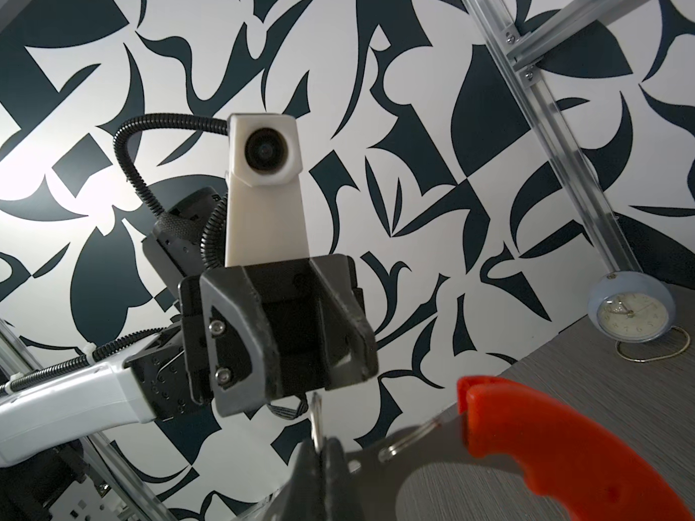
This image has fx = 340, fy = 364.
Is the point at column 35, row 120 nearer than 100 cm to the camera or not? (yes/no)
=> Yes
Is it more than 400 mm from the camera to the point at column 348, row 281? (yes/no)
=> No
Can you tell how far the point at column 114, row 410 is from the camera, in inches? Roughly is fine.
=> ~11 in
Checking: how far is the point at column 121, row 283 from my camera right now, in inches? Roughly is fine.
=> ~24 in
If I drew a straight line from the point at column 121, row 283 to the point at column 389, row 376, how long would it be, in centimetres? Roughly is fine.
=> ~54 cm
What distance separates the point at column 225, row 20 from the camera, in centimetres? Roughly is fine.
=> ~54 cm
